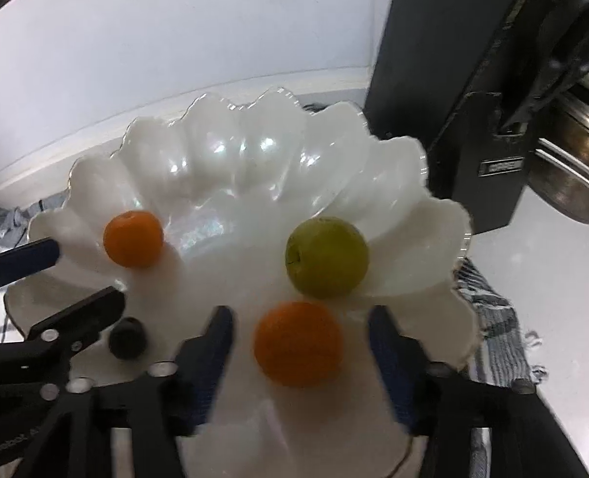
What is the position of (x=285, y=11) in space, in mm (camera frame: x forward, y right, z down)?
(220, -10, -210)

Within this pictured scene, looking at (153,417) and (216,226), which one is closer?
(153,417)

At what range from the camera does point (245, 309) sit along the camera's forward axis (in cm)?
18.5

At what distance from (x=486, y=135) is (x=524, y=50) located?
64 millimetres

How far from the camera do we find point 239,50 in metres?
0.245

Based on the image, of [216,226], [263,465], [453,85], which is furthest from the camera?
[216,226]

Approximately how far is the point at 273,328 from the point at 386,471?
83 mm

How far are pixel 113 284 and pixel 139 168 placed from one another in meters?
0.100

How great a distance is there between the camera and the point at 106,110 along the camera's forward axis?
0.838ft

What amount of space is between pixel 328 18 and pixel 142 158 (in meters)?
0.217

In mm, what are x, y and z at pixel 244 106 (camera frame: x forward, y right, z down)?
(234, -43, -111)

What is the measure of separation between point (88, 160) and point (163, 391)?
21.3 centimetres

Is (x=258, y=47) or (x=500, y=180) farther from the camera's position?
(x=258, y=47)

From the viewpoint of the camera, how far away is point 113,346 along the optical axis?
0.483ft

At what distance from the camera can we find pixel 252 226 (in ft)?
0.733

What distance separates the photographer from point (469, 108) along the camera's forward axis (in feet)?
0.431

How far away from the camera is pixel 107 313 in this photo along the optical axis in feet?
0.390

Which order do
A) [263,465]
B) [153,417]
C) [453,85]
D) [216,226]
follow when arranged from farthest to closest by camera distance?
[216,226] > [453,85] > [263,465] > [153,417]

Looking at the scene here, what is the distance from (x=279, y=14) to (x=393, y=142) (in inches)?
6.67

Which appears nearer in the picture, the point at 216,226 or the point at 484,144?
the point at 484,144

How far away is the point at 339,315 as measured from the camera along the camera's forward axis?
16.9cm

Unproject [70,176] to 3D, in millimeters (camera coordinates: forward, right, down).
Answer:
(187, -179, -48)

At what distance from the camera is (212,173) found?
0.799 ft
